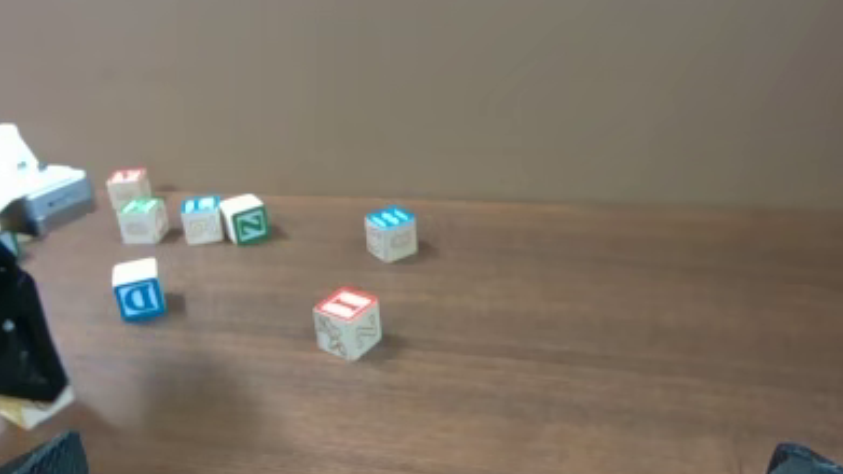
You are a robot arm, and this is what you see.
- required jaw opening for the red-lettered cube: 4 centimetres
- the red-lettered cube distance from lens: 41 centimetres
